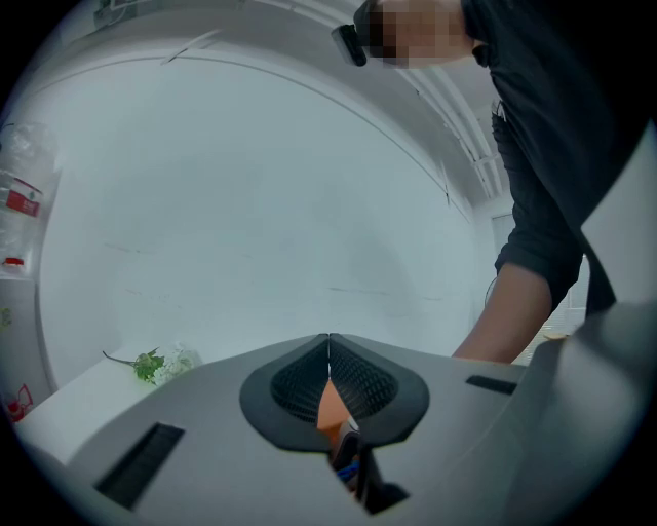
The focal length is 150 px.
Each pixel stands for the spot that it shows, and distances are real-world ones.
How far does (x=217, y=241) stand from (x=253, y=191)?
0.20 m

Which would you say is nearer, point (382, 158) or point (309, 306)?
point (309, 306)

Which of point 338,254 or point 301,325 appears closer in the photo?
point 301,325

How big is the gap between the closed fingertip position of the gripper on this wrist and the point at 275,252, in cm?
41.9

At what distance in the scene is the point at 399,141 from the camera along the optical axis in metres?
0.96

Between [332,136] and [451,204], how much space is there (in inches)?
57.35

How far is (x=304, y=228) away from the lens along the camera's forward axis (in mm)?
533

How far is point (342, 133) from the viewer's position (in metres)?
0.67

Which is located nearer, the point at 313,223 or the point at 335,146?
the point at 313,223

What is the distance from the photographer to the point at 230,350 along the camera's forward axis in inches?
15.11

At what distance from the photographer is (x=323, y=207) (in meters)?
0.58

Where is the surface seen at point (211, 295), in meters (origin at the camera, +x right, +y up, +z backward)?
(-0.334, -0.095, -0.377)

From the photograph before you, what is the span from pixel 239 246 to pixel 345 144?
2.268ft

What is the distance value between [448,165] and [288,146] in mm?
2173

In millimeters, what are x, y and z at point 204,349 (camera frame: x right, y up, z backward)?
(-364, -257, -346)

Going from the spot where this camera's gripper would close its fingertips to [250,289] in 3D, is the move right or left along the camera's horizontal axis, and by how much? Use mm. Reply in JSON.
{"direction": "left", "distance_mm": 243}

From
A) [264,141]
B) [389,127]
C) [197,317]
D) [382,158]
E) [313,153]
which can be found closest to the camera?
[197,317]

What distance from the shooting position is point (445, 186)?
132.1 centimetres

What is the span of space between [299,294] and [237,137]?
2.020 ft

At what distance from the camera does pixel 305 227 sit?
0.54 meters

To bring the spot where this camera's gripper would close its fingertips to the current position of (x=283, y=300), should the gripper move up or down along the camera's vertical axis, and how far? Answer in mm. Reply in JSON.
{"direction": "down", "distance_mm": 70}

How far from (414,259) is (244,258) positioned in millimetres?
856

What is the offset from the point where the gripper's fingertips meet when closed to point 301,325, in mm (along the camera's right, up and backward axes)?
(-101, -159, -385)

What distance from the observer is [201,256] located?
1.217 ft

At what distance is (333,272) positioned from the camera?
572mm

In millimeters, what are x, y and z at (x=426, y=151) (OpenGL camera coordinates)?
(1027, 1167, -1270)

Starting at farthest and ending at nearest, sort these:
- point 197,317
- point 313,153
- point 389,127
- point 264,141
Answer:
point 389,127 → point 313,153 → point 264,141 → point 197,317
